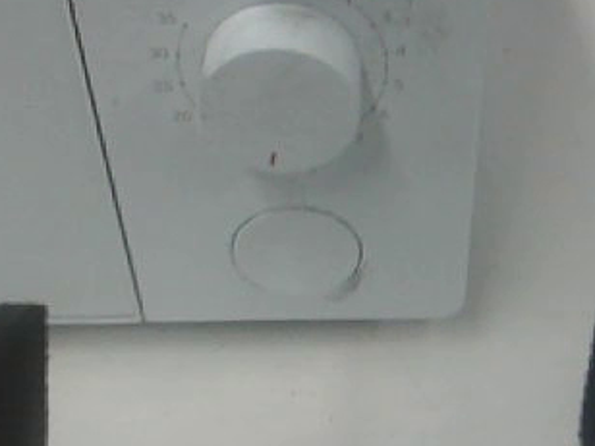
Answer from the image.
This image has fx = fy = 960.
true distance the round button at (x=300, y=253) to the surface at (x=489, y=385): 71 millimeters.
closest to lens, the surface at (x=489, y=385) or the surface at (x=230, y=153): The surface at (x=230, y=153).
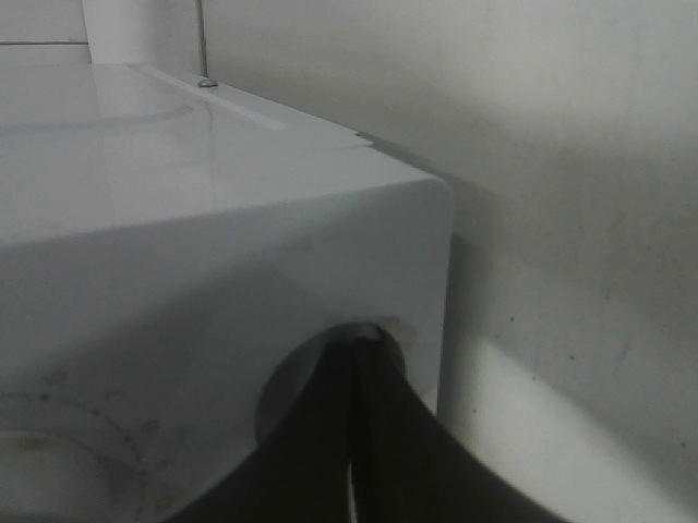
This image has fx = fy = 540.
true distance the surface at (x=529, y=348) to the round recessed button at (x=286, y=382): 57 millimeters.
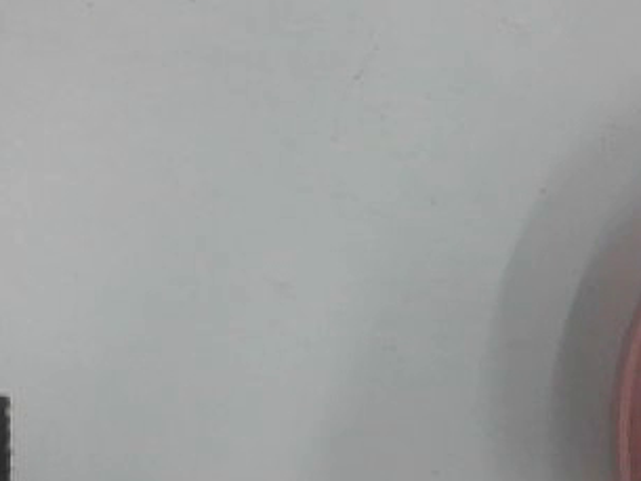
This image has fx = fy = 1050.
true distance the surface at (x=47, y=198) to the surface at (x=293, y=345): 89 millimeters.
